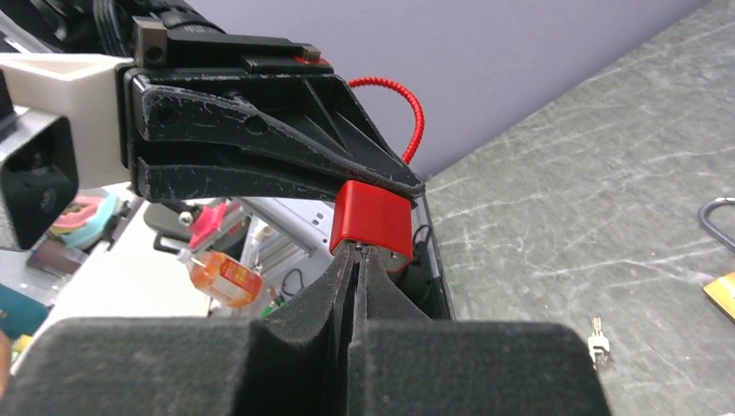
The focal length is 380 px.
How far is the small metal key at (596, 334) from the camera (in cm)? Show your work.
Real span ≈ 4.5 cm
Edge pixels: (593, 317), (602, 360)
Span in the image = sqrt((602 - 593)^2 + (360 - 317)^2) = 44 px
Distance = focal length * real span / span in the image = 380 * 4.5 / 44 = 38.9 cm
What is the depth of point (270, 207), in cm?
79.2
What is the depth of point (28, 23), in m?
0.213
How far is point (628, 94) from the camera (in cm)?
56.1
